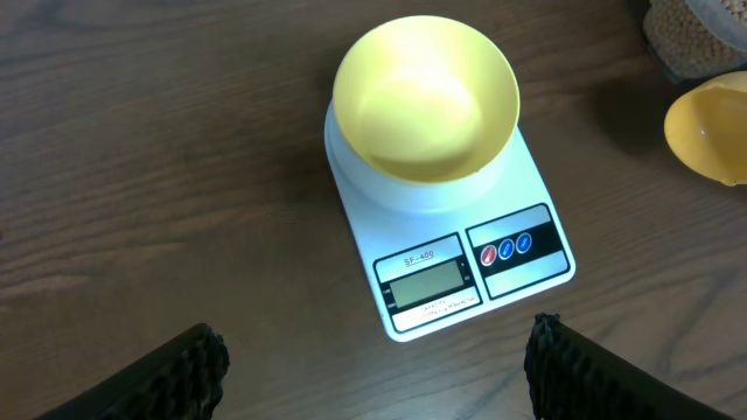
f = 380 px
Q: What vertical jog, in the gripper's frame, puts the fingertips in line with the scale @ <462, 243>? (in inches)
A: 2.9 inches down
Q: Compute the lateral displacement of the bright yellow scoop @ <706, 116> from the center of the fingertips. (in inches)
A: 8.5 inches to the right
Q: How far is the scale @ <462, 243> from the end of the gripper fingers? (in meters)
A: 0.198 meters
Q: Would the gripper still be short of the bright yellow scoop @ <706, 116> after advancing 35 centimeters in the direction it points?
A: No
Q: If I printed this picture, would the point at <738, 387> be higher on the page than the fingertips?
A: No
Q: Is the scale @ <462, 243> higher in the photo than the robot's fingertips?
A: Yes
